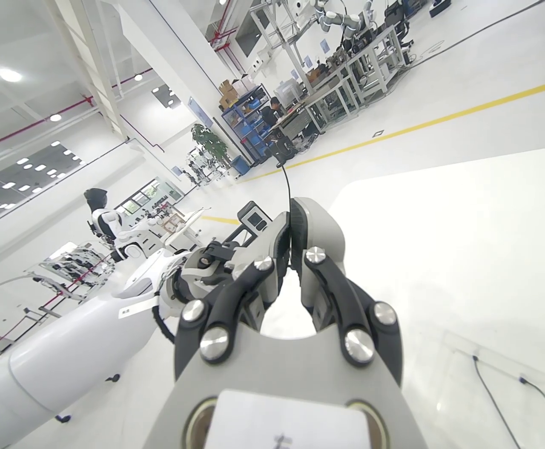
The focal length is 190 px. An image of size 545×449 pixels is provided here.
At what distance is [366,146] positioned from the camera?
240.5cm

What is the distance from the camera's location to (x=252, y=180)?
458.6 cm

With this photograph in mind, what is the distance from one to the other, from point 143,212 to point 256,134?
404.1 cm

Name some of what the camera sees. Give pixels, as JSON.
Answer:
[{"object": "zip tie", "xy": [289, 192]}]

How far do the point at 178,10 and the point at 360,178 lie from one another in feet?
17.35

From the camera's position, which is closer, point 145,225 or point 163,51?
point 145,225

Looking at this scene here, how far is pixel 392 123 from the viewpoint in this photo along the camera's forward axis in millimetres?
2453

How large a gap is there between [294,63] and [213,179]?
12.863 ft

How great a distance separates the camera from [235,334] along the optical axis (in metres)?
0.06

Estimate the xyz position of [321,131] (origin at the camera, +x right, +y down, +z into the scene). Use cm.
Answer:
(68.5, -165.7, 399.6)

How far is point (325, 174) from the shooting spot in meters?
2.57

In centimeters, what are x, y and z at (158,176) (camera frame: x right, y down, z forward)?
(-414.5, -107.0, 599.9)

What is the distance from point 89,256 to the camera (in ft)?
16.29

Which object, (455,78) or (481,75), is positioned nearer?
(481,75)

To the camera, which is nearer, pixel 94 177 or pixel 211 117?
pixel 211 117

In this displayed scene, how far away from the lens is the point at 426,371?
0.774 ft

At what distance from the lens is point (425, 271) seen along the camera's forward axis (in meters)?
0.32

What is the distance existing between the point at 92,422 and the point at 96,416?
0.04 meters
